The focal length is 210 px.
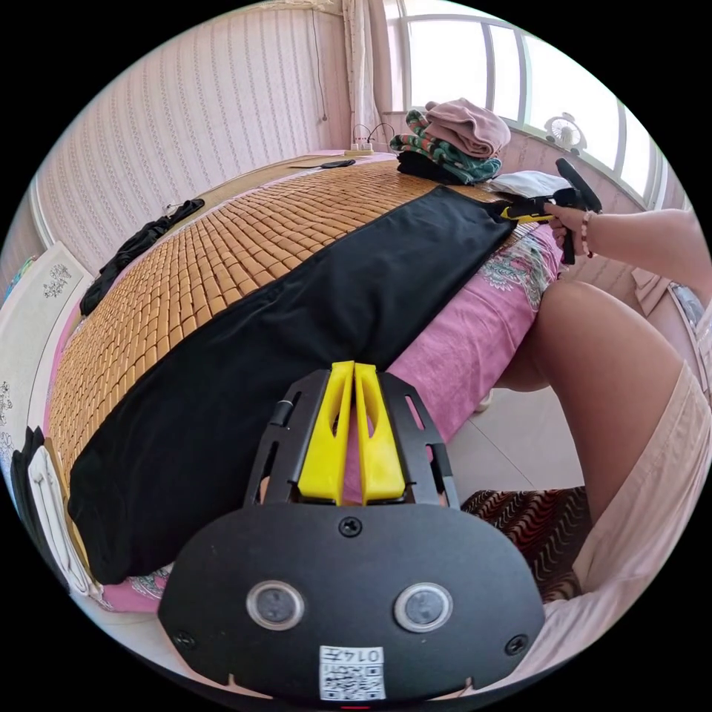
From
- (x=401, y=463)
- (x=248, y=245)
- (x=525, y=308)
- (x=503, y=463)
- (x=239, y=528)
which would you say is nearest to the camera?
(x=239, y=528)

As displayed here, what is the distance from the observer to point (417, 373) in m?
0.192

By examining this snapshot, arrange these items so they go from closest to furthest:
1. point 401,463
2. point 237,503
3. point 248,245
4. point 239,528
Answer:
point 239,528 < point 401,463 < point 237,503 < point 248,245

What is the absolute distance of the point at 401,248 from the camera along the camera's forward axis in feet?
0.914

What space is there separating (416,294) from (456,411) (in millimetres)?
138

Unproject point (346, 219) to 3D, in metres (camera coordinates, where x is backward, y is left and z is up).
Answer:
(-0.375, 0.022, 0.300)

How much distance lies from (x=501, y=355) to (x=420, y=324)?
4.69 inches

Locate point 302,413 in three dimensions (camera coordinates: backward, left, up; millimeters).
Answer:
(-87, 23, -21)

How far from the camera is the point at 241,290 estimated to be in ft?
0.885

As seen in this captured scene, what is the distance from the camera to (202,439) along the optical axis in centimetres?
15.8

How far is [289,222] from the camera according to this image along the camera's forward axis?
0.401 metres

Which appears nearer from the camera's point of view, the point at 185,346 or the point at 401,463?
the point at 401,463

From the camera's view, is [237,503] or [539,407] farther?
[539,407]

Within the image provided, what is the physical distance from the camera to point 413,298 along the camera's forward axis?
227 millimetres

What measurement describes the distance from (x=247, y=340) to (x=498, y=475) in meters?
0.873

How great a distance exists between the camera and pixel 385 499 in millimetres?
60

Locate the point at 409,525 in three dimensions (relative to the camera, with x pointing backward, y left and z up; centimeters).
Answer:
(-4.6, -1.4, -4.4)

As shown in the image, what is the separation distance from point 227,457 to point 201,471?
1.31 inches

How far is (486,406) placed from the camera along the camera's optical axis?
72.6 cm

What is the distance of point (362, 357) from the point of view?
0.195 m

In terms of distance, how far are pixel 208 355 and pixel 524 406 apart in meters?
1.056

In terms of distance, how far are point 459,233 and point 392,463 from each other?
402 mm
